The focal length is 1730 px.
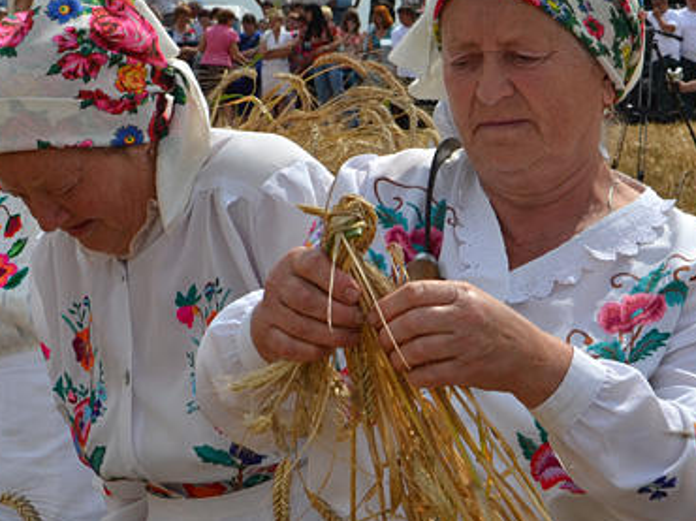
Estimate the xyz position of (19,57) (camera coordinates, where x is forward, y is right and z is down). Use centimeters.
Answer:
(240, -45, -28)

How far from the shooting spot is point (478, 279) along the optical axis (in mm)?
2031

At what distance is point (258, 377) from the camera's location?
1.83 m

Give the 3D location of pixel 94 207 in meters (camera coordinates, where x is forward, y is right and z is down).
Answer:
(2.42, -0.35, -0.07)

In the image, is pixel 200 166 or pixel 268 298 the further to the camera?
pixel 200 166

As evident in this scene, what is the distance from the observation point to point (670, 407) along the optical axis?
1821 mm

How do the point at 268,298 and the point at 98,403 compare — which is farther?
the point at 98,403

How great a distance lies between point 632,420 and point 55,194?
3.21 feet

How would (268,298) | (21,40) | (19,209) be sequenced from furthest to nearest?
1. (19,209)
2. (21,40)
3. (268,298)

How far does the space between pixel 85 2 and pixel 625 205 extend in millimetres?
868

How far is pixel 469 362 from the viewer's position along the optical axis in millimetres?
1719

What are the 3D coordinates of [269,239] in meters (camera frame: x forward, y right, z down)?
(2.52, -0.11, -0.03)

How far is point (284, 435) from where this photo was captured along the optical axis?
1.92m

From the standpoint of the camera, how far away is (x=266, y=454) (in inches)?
95.2

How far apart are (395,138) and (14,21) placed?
1.99 m

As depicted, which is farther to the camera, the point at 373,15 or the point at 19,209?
the point at 373,15

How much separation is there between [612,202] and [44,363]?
1.36 metres

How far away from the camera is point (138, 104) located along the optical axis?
242 cm

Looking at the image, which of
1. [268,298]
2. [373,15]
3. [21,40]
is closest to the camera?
[268,298]

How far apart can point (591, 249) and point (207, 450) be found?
71 cm

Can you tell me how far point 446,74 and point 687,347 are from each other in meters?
0.44

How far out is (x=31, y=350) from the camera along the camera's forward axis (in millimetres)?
3151

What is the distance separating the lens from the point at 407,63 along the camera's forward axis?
232 cm
